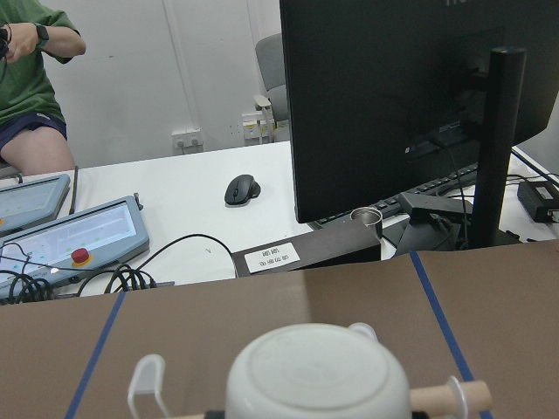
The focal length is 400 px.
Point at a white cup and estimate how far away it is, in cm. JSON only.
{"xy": [313, 370], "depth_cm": 14.5}
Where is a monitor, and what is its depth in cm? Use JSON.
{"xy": [383, 74], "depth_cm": 50.4}
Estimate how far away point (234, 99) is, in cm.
234.2
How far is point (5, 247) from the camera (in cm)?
83.2
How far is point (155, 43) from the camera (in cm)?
215.9
